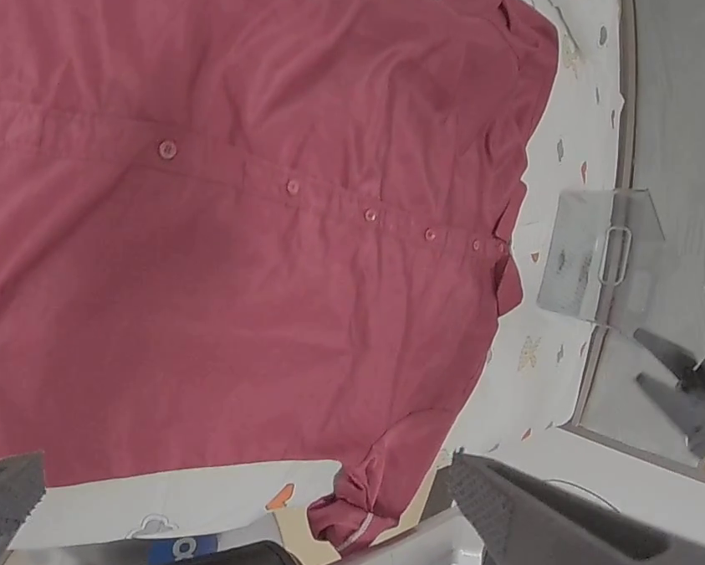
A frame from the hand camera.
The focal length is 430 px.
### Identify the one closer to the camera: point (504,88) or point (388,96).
Pretty sure it's point (388,96).

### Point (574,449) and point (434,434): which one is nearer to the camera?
Point (434,434) is nearer.

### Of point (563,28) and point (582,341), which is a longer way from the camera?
Point (582,341) is the more distant one.

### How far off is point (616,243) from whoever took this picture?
I'd estimate 66.6 cm.

